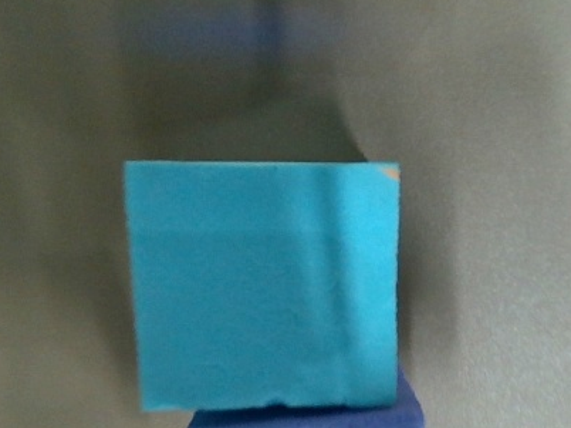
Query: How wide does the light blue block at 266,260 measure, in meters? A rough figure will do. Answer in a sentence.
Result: The breadth of the light blue block at 266,260 is about 0.06 meters.
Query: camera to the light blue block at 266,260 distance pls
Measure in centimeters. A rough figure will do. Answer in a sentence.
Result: The range from the camera to the light blue block at 266,260 is 13 centimeters.
